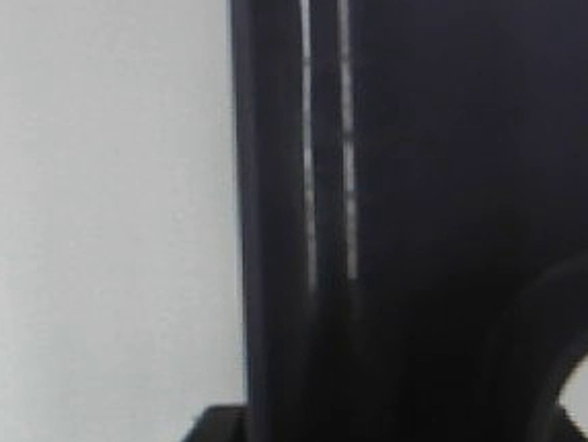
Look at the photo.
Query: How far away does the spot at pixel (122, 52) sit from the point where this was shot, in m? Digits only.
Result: 0.237
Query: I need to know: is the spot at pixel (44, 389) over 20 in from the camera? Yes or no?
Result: No
